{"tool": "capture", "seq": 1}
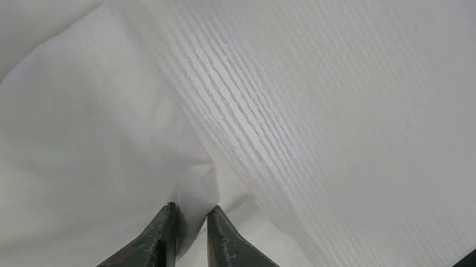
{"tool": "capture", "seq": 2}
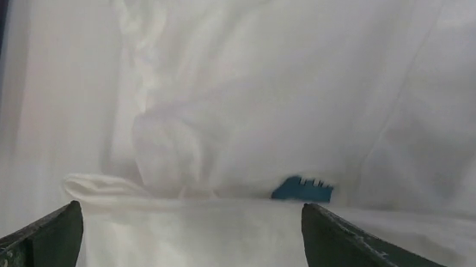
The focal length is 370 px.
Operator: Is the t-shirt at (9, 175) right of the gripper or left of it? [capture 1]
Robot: left
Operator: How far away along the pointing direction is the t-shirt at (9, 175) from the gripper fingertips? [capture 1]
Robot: 2.9 cm
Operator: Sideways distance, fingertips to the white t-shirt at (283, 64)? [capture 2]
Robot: right: 4.5 cm
